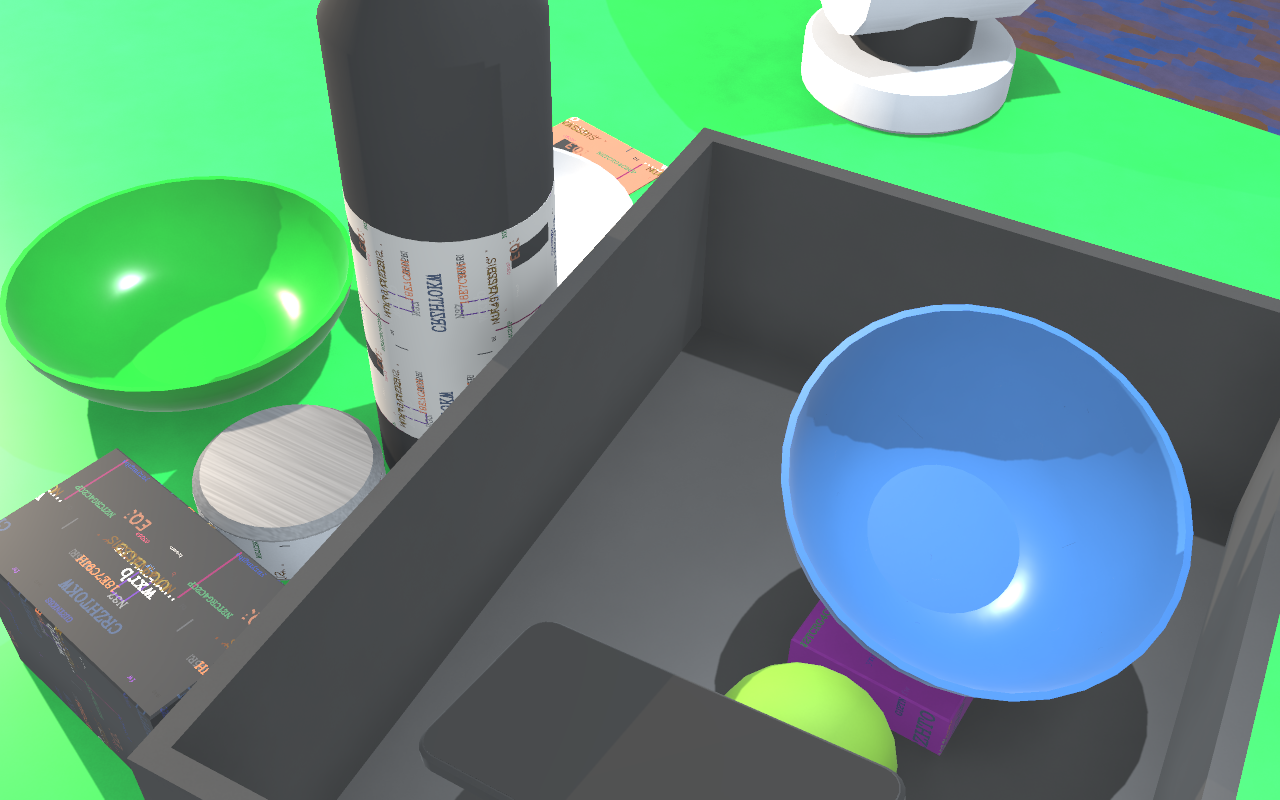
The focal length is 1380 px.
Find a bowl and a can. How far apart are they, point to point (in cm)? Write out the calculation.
Bowl: pixel (986, 503), depth ≈ 59.6 cm
Can: pixel (286, 481), depth ≈ 61.7 cm
Gap in the image plane ≈ 30.7 cm
Depth gap = 61.7 - 59.6 = 2.1 cm
Total distance = √(gap in the image plane² + depth gap²) = √(30.7² + 2.1²) = 30.8 cm
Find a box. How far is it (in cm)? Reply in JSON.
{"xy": [122, 596], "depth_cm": 51.5}
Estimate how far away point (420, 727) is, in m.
0.563
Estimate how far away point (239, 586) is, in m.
0.520
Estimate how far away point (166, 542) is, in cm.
53.4
